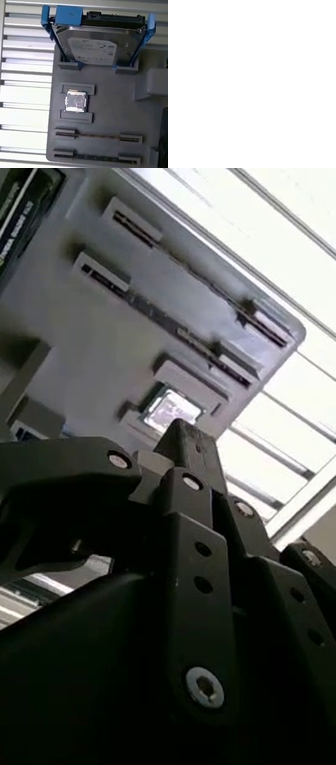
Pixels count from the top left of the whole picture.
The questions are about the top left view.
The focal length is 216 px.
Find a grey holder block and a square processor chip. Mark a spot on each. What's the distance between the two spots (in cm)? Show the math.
Grey holder block: pixel (105, 79), depth ≈ 36.7 cm
Square processor chip: pixel (76, 101), depth ≈ 35.7 cm
Gap in the image plane ≈ 6.0 cm
Depth gap = 36.7 − 35.7 = 1.0 cm
Distance = √(gap in the image plane² + depth gap²) = √(6.0² + 1.0²) = 6.1 cm
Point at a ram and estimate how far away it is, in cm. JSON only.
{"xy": [96, 157], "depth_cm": 36.7}
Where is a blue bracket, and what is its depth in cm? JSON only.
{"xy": [69, 15], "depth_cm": 21.6}
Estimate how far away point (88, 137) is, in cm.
36.8
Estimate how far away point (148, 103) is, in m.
0.367
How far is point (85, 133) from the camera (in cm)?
36.9
